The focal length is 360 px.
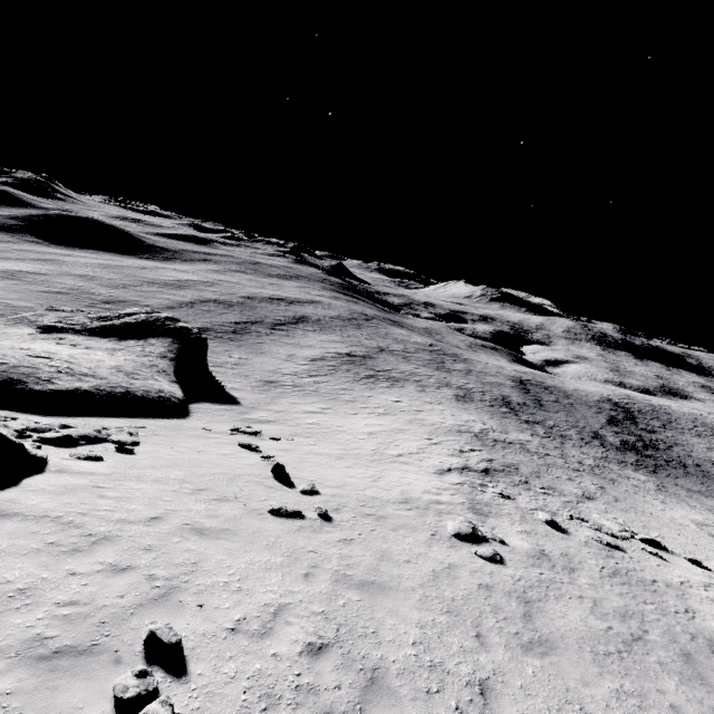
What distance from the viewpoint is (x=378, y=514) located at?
13.2 metres

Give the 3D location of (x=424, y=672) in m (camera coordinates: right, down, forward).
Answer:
(1.27, 5.93, 6.72)

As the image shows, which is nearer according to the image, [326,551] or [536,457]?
[326,551]

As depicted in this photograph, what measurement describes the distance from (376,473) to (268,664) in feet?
41.6

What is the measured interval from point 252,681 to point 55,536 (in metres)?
5.11

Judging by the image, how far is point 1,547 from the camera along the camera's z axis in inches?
262

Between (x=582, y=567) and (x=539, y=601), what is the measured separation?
4.42 metres

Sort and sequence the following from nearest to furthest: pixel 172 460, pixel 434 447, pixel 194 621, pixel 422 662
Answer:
pixel 194 621 < pixel 422 662 < pixel 172 460 < pixel 434 447

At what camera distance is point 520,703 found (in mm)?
6590

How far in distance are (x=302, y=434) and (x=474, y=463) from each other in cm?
1207

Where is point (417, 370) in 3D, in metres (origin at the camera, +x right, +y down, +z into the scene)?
(9.38, 2.15, 55.06)

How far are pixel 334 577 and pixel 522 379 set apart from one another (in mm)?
65005

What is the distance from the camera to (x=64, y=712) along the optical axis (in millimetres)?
4422

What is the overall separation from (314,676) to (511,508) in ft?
49.1

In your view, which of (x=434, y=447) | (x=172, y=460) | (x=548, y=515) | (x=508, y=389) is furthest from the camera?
(x=508, y=389)

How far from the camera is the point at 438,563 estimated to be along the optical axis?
10.8m

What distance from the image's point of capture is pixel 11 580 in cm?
603

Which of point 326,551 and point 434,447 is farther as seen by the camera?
point 434,447

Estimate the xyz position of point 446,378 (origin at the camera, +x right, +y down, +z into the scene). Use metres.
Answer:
(13.66, 3.31, 54.28)

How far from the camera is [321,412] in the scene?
30.9 m

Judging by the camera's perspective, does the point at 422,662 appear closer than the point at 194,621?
No

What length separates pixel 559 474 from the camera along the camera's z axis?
27.3m

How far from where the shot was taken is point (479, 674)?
700 cm
